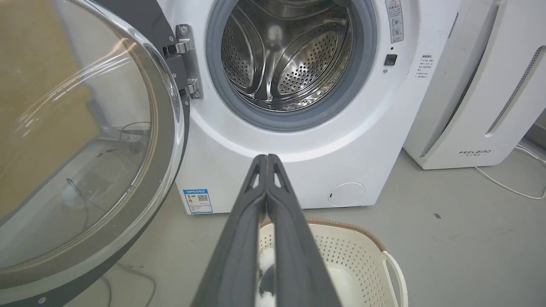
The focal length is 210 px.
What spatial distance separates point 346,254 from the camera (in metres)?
0.514

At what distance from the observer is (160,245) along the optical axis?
0.609m

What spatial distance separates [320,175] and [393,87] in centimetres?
28.4

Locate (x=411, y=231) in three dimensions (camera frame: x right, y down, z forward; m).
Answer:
(0.442, 0.261, 0.634)

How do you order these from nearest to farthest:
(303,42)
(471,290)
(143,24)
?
(143,24)
(471,290)
(303,42)

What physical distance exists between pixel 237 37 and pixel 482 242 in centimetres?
100.7

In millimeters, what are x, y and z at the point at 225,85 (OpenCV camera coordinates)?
(-97, -135, 442)

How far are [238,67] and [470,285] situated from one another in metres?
0.938

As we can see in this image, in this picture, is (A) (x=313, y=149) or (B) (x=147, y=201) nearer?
(B) (x=147, y=201)

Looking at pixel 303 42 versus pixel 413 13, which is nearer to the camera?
pixel 413 13

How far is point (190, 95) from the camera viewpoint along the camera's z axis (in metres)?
0.444

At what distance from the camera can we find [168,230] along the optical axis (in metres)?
0.648

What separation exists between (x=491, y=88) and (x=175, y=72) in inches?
35.43

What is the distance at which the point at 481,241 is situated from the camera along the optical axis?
59.6 centimetres

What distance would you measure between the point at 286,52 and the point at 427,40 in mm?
462

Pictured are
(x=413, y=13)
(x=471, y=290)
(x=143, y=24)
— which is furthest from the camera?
(x=471, y=290)

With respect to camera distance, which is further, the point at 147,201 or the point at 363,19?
the point at 363,19

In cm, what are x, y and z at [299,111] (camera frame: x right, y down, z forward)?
(7.0, -9.1, 51.4)

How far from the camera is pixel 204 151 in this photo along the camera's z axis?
0.514 m

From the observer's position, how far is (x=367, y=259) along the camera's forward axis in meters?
0.467

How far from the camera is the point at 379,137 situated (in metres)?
0.517

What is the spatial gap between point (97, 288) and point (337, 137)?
2.402ft

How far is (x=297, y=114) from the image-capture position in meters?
0.511
